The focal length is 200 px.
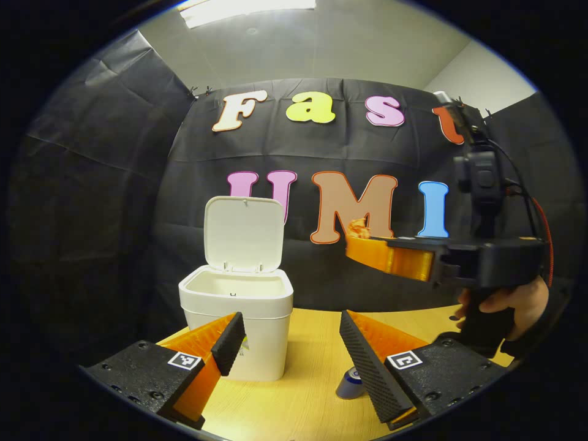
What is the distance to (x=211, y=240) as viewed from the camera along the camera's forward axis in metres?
0.423

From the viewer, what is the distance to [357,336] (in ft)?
0.314

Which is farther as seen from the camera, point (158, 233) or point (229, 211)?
point (158, 233)

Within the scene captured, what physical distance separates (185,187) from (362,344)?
0.976 m

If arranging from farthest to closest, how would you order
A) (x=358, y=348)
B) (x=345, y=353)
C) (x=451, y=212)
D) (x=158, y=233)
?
(x=158, y=233) → (x=451, y=212) → (x=345, y=353) → (x=358, y=348)

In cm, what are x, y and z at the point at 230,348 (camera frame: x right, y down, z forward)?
(-4.2, 9.7, 9.7)

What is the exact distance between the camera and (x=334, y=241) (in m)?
0.707

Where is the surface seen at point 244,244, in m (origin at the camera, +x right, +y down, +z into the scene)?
(-0.115, 0.062, 0.439)

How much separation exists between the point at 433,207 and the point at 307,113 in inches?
28.28

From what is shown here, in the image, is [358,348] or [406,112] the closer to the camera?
[358,348]

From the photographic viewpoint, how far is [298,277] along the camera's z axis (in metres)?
0.736

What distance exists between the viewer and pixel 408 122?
0.649 metres

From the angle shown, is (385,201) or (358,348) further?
(385,201)

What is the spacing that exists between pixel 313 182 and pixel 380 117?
1.553 ft

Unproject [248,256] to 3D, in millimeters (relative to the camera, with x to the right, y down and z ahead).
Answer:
(-107, 96, 443)

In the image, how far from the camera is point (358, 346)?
0.089 meters

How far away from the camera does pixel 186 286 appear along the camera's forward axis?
0.290 meters

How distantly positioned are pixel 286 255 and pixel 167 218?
63.3 cm

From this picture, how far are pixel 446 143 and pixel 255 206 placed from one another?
0.870m

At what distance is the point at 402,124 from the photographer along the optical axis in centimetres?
65.7

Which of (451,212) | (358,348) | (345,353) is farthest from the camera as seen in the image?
(451,212)

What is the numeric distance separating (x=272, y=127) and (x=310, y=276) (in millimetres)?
750

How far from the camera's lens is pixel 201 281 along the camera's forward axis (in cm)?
37.2
